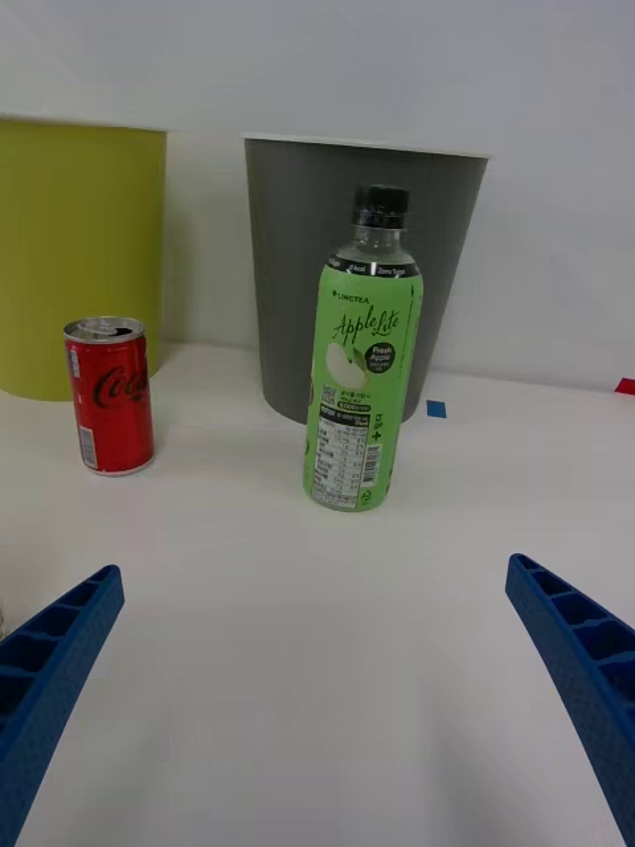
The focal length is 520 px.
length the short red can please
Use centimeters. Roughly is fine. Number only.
11
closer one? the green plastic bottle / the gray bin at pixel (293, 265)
green plastic bottle
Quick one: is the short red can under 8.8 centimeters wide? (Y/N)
Y
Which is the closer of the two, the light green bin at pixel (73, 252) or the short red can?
short red can
